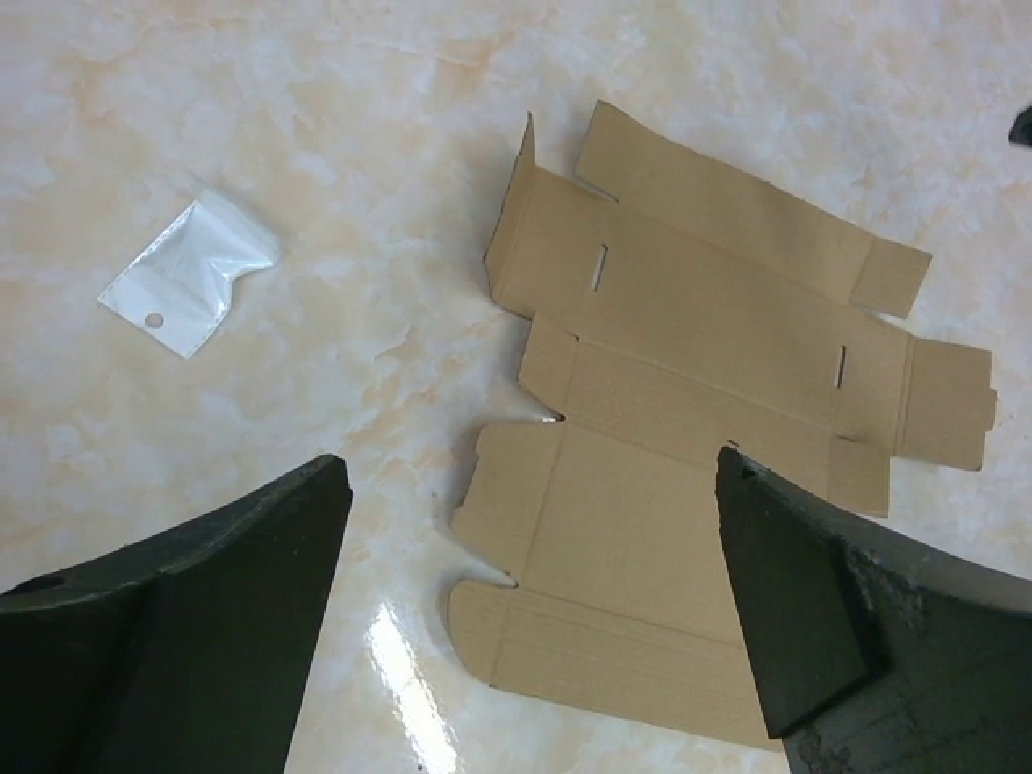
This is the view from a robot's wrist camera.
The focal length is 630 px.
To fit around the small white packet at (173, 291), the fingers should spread 0.050 meters.
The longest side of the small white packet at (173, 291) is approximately 0.073 meters.
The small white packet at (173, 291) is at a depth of 0.301 meters.
